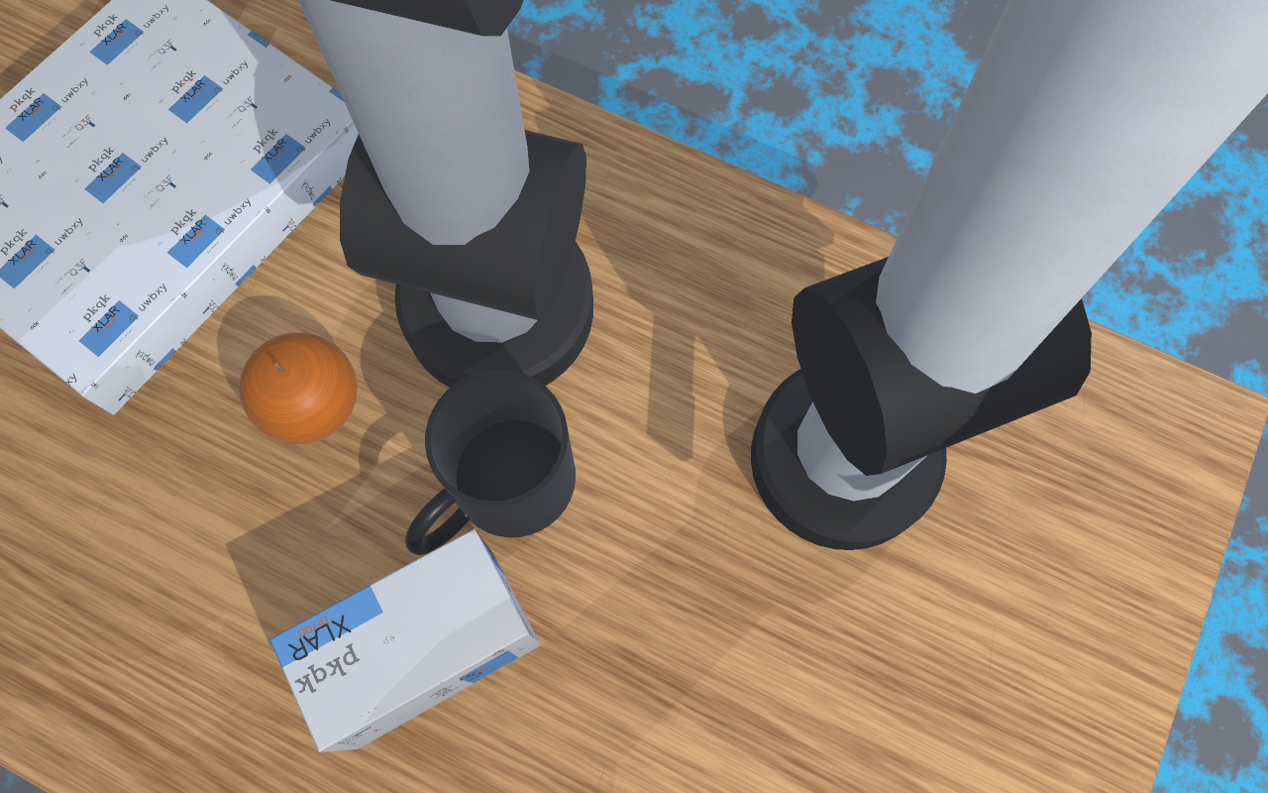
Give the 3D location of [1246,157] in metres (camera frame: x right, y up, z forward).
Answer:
(0.882, 0.345, 1.438)

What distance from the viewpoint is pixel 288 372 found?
0.57 m

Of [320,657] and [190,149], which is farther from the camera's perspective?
[190,149]

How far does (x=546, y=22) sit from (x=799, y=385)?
1082 millimetres

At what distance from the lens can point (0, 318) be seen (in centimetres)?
60.7

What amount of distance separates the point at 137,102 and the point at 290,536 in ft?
1.00

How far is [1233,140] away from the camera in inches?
56.95

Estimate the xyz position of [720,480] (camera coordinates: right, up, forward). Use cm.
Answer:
(5.4, -5.2, 62.0)

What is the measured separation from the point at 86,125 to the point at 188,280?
0.450 feet

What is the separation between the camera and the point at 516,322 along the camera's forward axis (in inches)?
23.34

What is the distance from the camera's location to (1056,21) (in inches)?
9.11

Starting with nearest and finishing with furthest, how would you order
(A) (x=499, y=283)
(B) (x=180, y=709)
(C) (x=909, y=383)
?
(C) (x=909, y=383)
(A) (x=499, y=283)
(B) (x=180, y=709)

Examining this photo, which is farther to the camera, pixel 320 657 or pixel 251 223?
pixel 251 223

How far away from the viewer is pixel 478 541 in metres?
0.53

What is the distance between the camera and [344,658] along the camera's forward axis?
1.668ft

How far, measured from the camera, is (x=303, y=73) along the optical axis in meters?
0.66

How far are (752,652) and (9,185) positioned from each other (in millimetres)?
549

